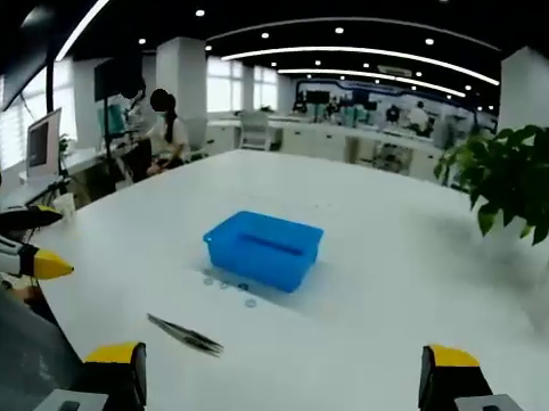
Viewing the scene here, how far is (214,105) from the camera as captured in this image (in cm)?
523.5

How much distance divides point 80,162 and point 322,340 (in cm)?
228.1

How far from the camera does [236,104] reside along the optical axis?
18.768 feet

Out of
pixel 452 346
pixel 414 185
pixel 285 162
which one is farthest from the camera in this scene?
pixel 285 162

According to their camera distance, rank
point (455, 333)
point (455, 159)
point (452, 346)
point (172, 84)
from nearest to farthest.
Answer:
point (452, 346) → point (455, 333) → point (455, 159) → point (172, 84)

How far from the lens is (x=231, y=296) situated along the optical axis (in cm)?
32.3

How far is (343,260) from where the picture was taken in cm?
40.7

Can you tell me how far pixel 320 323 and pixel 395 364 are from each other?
11.2 centimetres

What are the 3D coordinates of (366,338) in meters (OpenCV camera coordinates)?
(0.115, 0.164, 0.252)

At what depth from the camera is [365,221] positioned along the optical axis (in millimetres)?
548

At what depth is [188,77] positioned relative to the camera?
12.478 ft

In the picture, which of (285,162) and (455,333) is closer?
(455,333)

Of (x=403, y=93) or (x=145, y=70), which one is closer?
(x=145, y=70)

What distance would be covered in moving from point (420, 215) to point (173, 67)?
447.3 cm

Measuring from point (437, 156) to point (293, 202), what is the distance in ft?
7.438

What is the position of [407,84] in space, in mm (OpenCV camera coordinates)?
(3095, -2993, 4614)

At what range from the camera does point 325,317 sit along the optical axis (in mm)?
289

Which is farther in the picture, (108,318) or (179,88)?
(179,88)

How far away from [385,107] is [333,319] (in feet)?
18.396

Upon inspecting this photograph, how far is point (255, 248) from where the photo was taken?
1.407ft

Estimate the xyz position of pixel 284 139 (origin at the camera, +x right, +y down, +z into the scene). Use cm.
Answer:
(11.7, -83.1, 294.7)

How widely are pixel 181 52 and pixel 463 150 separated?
449.6cm

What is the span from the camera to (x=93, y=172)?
2.164 meters
